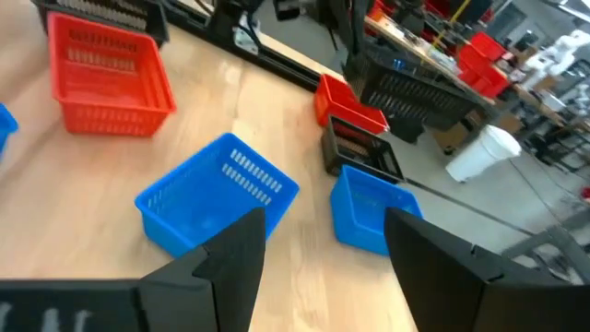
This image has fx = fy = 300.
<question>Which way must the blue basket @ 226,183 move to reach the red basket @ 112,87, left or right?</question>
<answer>Left.</answer>
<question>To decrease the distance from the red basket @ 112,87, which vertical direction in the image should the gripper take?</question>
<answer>Up.</answer>
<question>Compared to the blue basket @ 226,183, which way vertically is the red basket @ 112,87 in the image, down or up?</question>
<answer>Up.</answer>
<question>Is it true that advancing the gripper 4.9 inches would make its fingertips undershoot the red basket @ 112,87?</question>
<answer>Yes.</answer>
